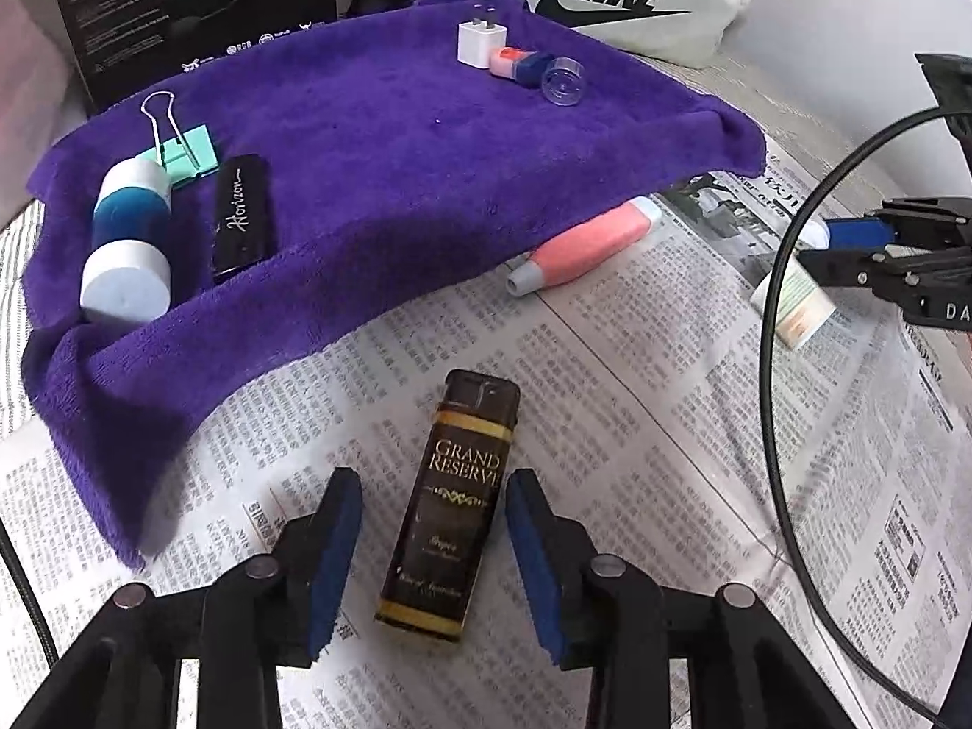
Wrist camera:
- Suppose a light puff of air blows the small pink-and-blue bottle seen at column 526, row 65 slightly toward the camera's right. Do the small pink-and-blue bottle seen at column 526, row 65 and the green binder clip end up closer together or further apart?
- Further apart
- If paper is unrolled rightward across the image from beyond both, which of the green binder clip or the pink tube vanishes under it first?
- The green binder clip
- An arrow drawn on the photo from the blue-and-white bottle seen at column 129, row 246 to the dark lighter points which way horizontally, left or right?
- Right
